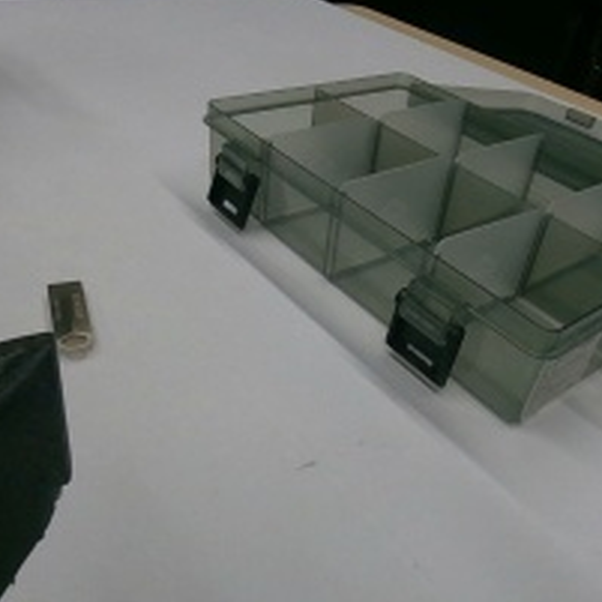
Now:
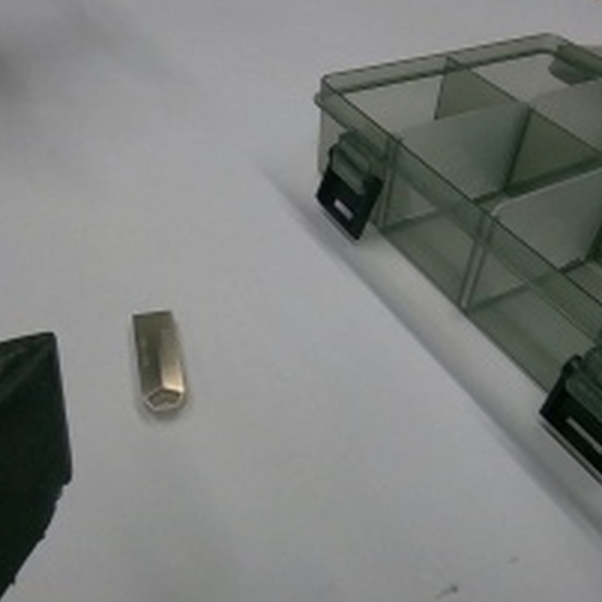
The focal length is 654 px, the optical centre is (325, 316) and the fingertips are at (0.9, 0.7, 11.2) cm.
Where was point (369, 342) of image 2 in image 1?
[251, 303]
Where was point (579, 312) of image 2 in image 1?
[406, 255]
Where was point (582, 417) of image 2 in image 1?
[415, 339]
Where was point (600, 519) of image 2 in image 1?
[431, 414]
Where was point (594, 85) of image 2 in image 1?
[433, 107]
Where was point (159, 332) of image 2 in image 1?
[70, 295]
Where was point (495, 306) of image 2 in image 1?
[357, 275]
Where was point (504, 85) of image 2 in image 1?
[367, 112]
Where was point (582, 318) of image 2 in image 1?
[412, 262]
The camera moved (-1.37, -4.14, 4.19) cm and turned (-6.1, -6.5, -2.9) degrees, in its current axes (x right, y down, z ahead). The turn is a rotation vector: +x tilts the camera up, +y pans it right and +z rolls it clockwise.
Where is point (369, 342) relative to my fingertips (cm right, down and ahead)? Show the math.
In image 1: (251, 303)
Lens distortion: small
Without the rotation = (251, 303) rotated by (6.1, 6.5, 2.9) degrees = (328, 231)
Shift in y = 231 - 342 = -111 px
Pixels from centre = 231 - 316 = -85 px
Depth = (focal length * move down - pixels from centre * move ahead) / shift = (654 * (-4.14) - (-85) * 4.19) / (-111) = (-2707.56 - (-356.15)) / (-111) = -2351.41 / (-111) = 21.2 cm
Right of the camera = (x - centre x) * depth / focal length = (369 - 325) * 21.2 / 654 = 1.4 cm
Down from the camera = (y - centre y) * depth / focal length = (342 - 316) * 21.2 / 654 = 0.8 cm
Offset = (right, down, depth) - fingertips = (1.4, 0.8, 21.2) - (0.9, 0.7, 11.2) = (0.5, 0.1, 10.0) cm
Would the fingertips close on that exact spot? no
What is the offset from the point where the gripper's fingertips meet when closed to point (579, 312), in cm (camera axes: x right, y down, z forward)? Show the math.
In image 1: (406, 255)
Lens distortion: small
Without the rotation = (406, 255) rotated by (6.1, 6.5, 2.9) degrees = (490, 188)
Shift in y = 188 - 312 = -124 px
Pixels from centre = 188 - 316 = -128 px
Depth = (focal length * move down - pixels from centre * move ahead) / shift = (654 * (-4.14) - (-128) * 4.19) / (-124) = (-2707.56 - (-536.32)) / (-124) = -2171.24 / (-124) = 17.5 cm
Right of the camera = (x - centre x) * depth / focal length = (579 - 325) * 17.5 / 654 = 6.8 cm
Down from the camera = (y - centre y) * depth / focal length = (312 - 316) * 17.5 / 654 = -0.1 cm
Offset = (right, down, depth) - fingertips = (6.8, -0.1, 17.5) - (0.9, 0.7, 11.2) = (5.9, -0.8, 6.3) cm
Would the fingertips close on that exact spot? no
